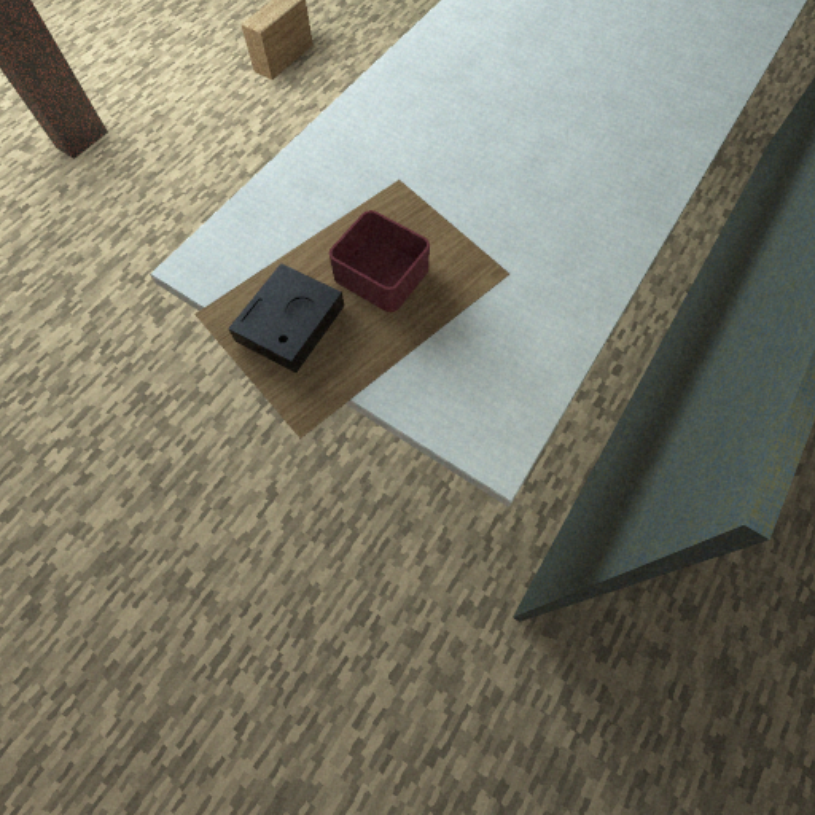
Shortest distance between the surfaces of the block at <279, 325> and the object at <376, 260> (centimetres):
3
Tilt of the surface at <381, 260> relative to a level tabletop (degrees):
0
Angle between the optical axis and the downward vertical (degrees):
23
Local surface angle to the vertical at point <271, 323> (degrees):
90
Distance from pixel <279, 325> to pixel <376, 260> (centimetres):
20
